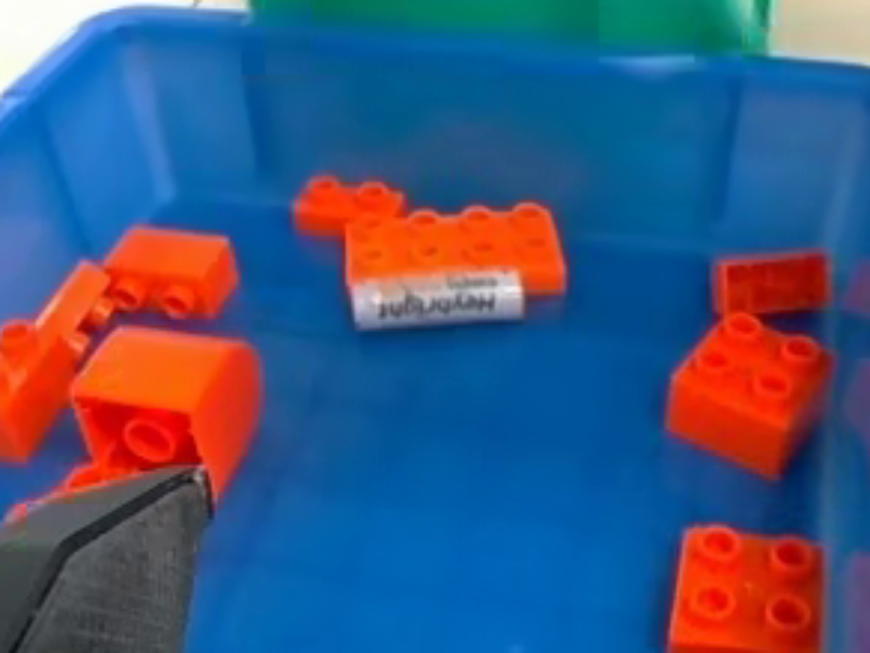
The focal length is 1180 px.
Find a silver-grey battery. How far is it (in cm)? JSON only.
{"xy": [481, 296], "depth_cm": 30.6}
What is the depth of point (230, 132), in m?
0.344
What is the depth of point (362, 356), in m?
0.305
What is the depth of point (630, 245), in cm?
33.6
